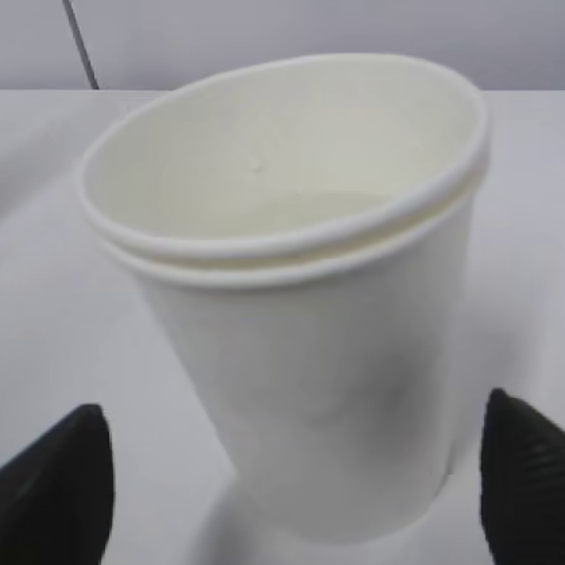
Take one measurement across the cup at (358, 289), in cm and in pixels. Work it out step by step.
Physical size ~ 11.0 cm
Opposite edges: (236, 71), (455, 461)
Size in the image = sqrt((455 - 236)**2 + (461 - 71)**2) = 447 px
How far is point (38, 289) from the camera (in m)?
0.269
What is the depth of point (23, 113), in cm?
45.6
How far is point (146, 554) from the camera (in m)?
0.159
